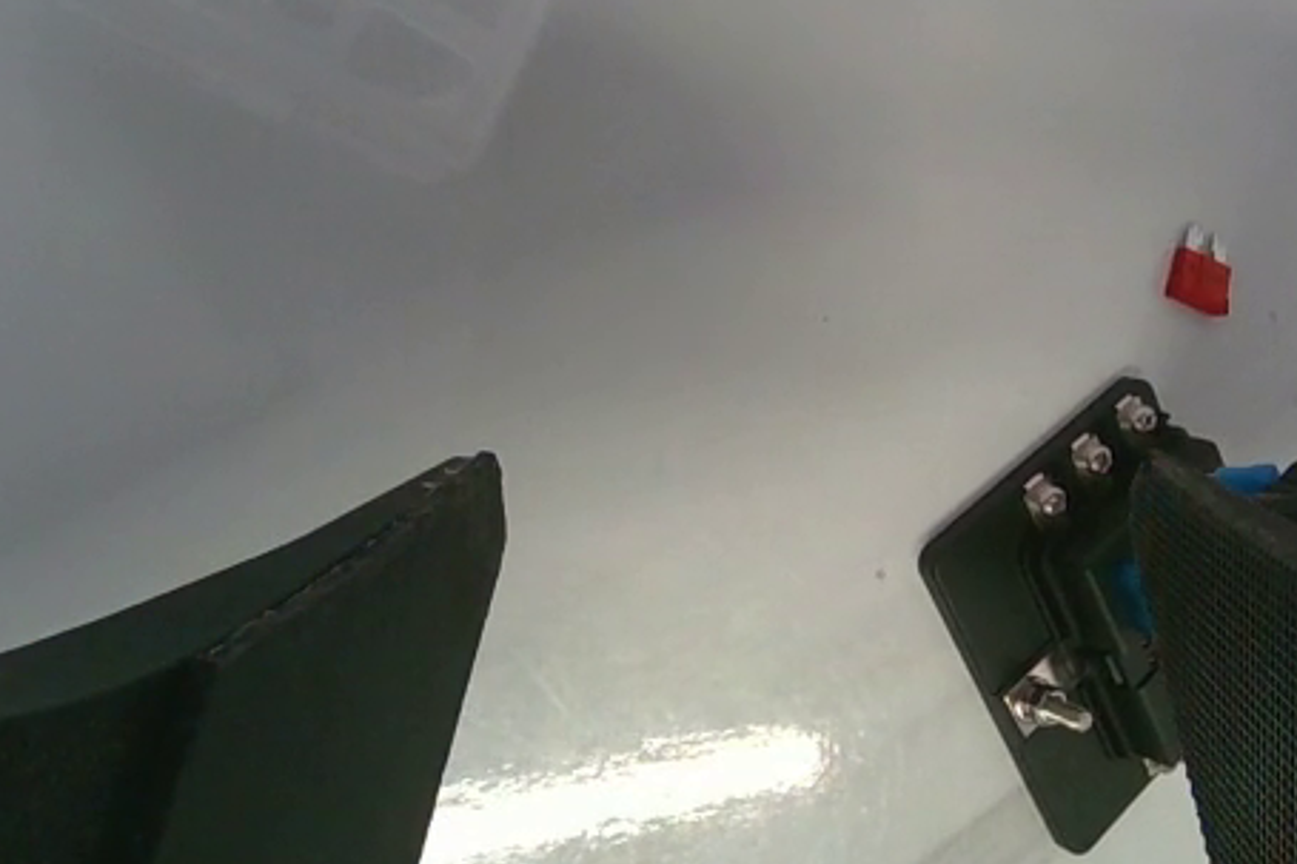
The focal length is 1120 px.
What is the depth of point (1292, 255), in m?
0.28
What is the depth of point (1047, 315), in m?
0.24
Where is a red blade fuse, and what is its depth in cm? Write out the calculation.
Pixel: (1198, 286)
Opposite edges: (1198, 226), (1198, 312)
Size in the image = 312 - 226 = 86 px
Physical size ≈ 2.0 cm
Depth = focal length × physical size / size in the image = 1120 × 2.0 / 86 = 26.0 cm
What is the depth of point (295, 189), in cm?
16.3
